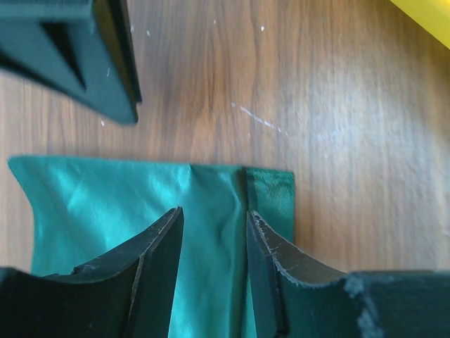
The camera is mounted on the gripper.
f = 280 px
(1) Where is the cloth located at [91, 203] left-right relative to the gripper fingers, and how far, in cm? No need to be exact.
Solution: left 11 cm
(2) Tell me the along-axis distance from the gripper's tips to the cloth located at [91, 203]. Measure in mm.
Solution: ~58 mm
